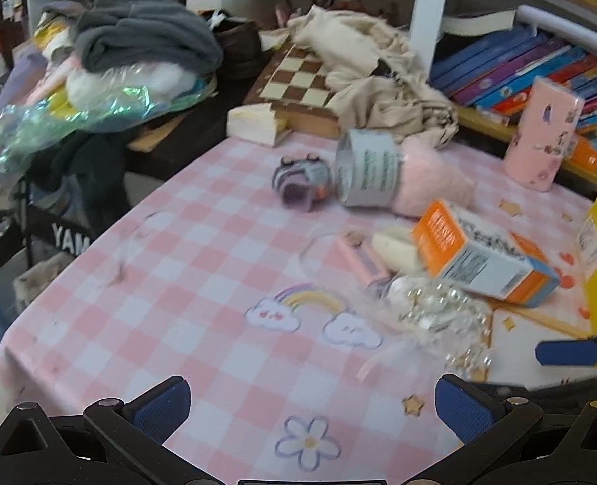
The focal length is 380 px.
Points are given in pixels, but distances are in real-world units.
What is the Euclidean distance between the spot at x=515, y=49 and the spot at x=339, y=185?
About 17.4 in
Tell me if the spot at x=286, y=210 is farther away than the spot at x=123, y=461.
Yes
how far the spot at x=377, y=79 from the spot at x=286, y=210
About 9.7 in
How much more distant than the spot at x=339, y=185 is the spot at x=377, y=79?
About 2.8 in
If you measured from the camera, would the spot at x=215, y=186 or the spot at x=247, y=238 be closer?
The spot at x=247, y=238
dist the spot at x=215, y=186 to the spot at x=247, y=238?
About 4.0 in
The spot at x=515, y=49 — depth?
About 20.4 in
